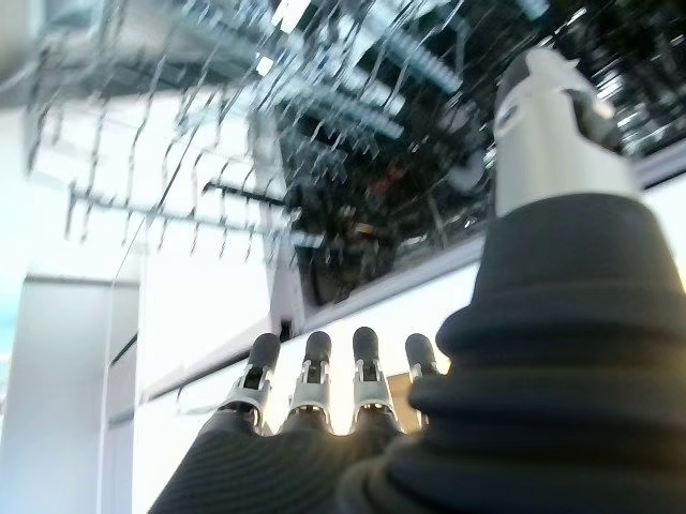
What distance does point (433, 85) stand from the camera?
36.3cm

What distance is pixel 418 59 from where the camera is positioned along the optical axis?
1.117 feet

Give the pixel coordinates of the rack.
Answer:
(182,203)

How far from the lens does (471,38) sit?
1.073ft

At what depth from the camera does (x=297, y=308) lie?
1.623ft

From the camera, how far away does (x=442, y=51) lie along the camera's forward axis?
1.111ft

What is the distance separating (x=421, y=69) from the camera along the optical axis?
349mm

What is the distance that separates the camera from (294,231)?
1.603 ft
